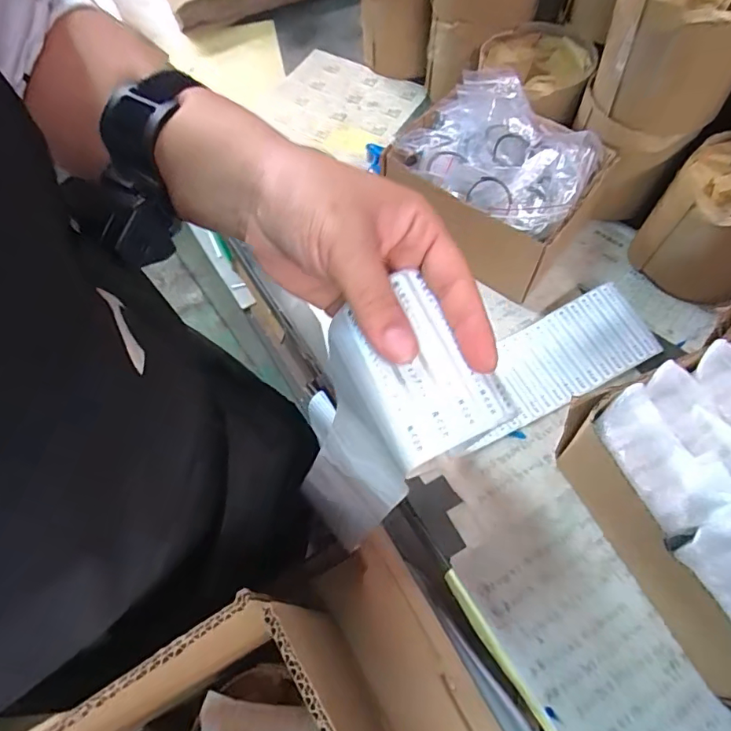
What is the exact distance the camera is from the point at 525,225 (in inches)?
17.89

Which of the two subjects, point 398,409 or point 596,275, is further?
point 596,275

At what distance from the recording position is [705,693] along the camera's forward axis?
1.169ft

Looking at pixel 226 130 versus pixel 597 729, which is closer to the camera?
pixel 226 130

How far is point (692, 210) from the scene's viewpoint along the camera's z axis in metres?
0.44

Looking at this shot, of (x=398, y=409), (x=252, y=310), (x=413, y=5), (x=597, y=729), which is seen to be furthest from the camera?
(x=252, y=310)

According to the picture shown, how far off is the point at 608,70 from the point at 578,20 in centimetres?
9.1

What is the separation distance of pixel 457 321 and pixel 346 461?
0.21 metres

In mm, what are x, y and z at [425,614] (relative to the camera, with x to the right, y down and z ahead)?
(65, 268, 546)

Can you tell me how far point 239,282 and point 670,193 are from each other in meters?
0.79

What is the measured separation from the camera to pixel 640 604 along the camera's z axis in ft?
1.26

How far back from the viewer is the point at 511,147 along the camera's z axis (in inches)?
18.71

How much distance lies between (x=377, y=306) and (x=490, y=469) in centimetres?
27.5

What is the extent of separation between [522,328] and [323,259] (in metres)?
0.34

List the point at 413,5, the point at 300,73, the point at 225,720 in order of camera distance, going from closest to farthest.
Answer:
the point at 225,720 < the point at 413,5 < the point at 300,73

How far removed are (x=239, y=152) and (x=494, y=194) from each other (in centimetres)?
28.7

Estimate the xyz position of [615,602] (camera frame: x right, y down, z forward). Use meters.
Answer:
(0.191, 0.181, 0.386)

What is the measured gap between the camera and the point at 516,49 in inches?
21.60

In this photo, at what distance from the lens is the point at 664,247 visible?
48.3 cm

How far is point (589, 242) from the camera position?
54.7 centimetres

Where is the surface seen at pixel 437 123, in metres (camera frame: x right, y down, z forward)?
(0.072, -0.244, 0.509)

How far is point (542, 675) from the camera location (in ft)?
1.21
